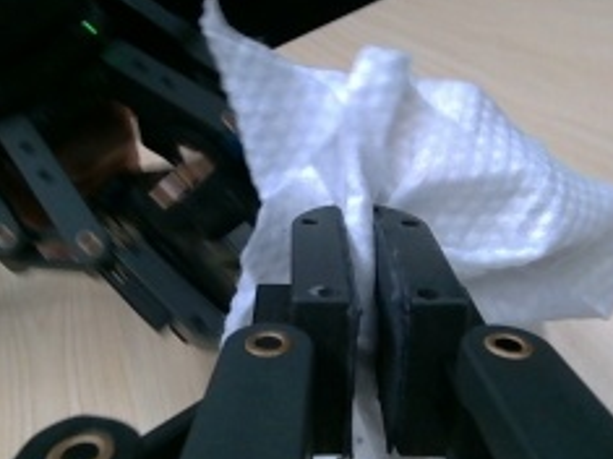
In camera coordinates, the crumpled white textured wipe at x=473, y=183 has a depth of 4.4 inches.
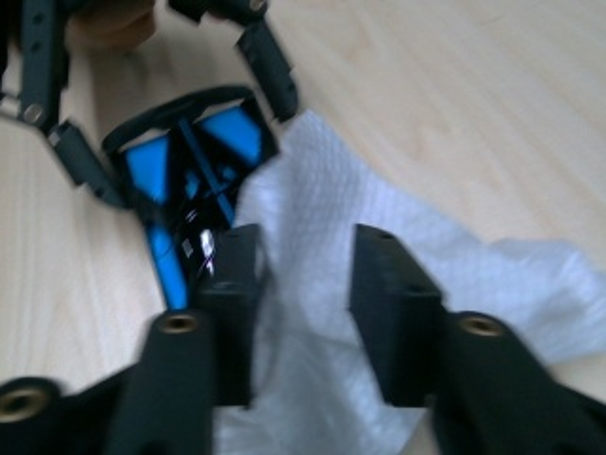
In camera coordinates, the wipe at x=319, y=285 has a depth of 5.6 inches.
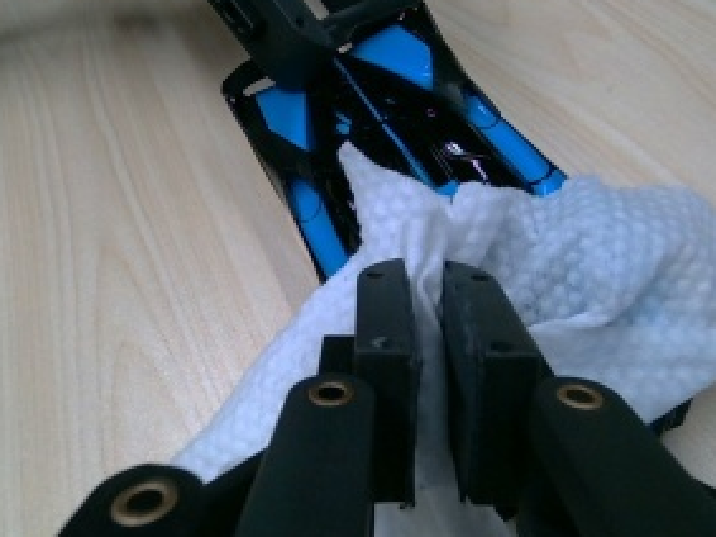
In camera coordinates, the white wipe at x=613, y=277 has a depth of 3.4 inches.
